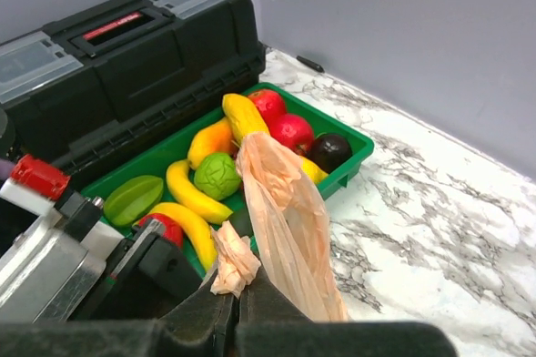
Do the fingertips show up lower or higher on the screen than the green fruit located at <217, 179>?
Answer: lower
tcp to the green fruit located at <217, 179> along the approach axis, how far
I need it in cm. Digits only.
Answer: 28.4
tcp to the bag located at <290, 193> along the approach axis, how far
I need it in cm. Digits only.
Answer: 1.9
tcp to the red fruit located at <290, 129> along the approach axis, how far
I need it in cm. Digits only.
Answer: 36.1
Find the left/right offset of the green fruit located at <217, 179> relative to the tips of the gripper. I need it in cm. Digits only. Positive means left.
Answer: +4.9
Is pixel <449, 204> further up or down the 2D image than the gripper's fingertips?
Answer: up
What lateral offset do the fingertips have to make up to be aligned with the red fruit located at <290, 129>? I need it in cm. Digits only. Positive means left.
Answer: -5.8
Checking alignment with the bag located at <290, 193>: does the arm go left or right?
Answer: right
